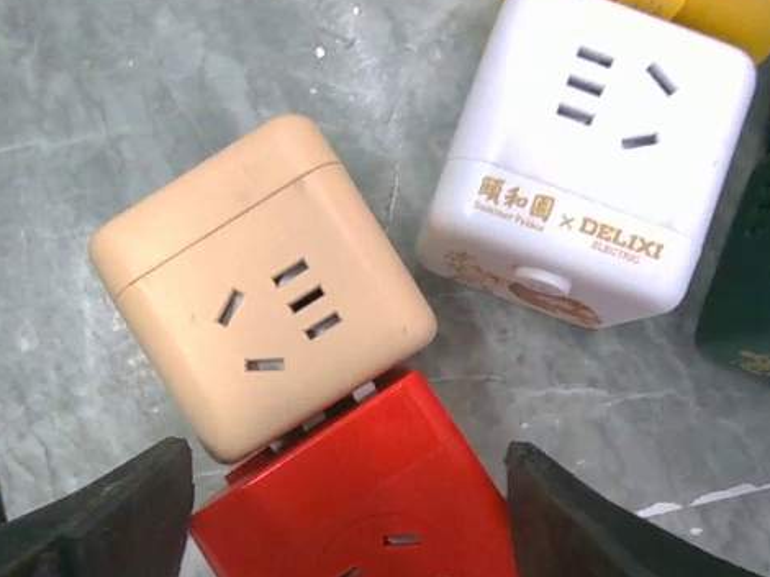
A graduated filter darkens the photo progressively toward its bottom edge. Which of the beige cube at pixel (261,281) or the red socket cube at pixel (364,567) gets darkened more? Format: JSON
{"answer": "the red socket cube"}

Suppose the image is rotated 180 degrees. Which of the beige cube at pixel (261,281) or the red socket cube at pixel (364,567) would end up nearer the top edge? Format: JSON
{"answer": "the red socket cube"}

